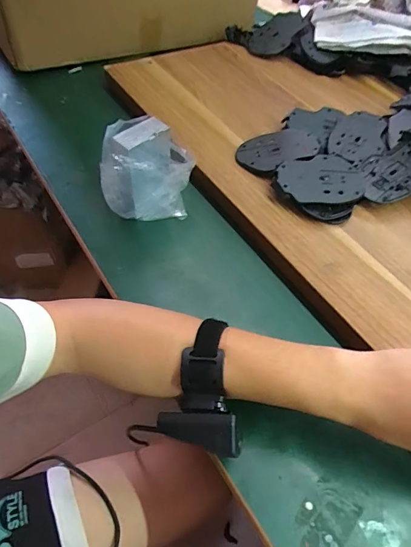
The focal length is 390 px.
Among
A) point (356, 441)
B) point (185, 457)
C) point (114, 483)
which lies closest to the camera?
point (356, 441)

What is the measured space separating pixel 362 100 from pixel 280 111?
0.171 metres

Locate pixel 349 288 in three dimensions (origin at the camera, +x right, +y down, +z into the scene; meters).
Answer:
(0.158, 0.016, 0.427)

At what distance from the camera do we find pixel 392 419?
10.84 inches

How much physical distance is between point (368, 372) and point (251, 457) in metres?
0.127

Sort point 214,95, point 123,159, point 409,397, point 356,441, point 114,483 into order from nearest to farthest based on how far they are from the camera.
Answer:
point 409,397 → point 356,441 → point 123,159 → point 114,483 → point 214,95

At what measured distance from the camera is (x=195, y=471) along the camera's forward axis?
1.590ft

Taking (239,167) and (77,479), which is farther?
(239,167)

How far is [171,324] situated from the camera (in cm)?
34.2

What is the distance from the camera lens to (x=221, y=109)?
63.7 cm

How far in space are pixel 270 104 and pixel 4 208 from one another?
657mm

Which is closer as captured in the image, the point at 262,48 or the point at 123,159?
the point at 123,159

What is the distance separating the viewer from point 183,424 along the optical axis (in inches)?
12.57

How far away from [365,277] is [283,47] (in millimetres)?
554

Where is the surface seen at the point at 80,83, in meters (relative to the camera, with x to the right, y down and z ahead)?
(-0.205, -0.313, 0.638)

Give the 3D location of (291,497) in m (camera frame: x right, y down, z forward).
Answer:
(0.071, 0.187, 0.323)

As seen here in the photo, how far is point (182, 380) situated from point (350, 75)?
66.4cm

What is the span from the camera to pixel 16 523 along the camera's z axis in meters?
0.409

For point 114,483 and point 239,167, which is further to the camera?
point 239,167

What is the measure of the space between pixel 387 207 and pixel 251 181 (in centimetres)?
18.6

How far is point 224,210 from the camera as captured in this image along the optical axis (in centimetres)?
49.4

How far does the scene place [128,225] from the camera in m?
0.479

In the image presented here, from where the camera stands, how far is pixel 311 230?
46.7 cm
